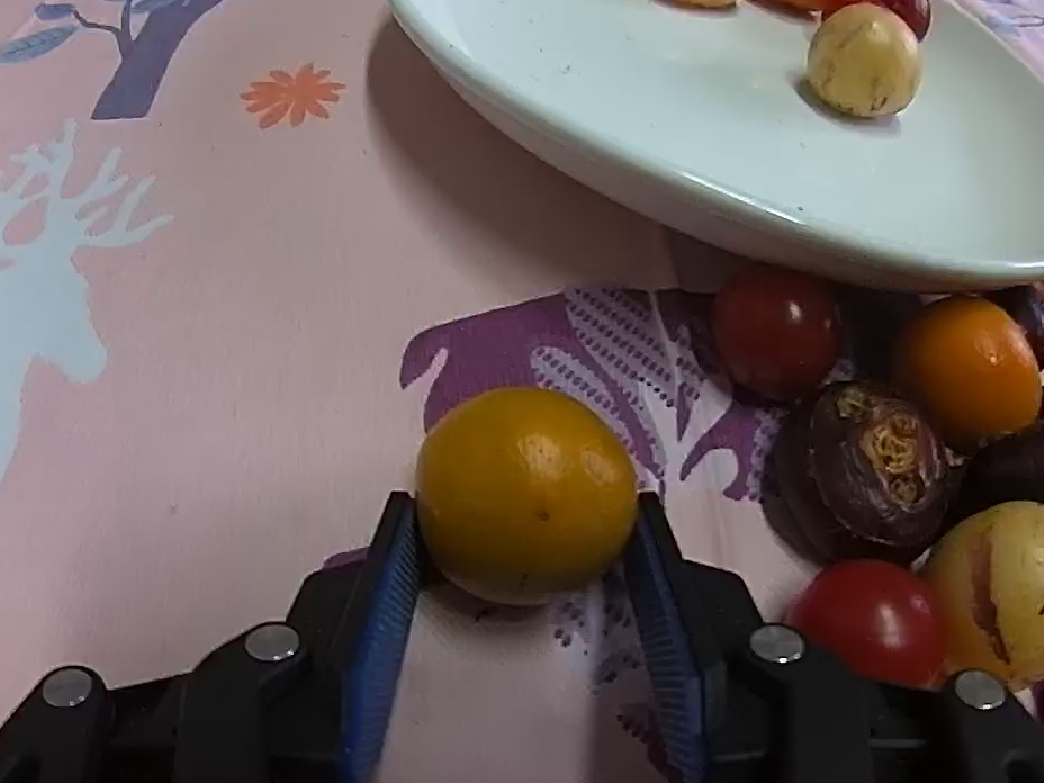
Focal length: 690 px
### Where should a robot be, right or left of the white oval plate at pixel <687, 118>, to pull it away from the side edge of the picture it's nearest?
Left

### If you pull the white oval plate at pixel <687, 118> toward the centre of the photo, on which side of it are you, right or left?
Left

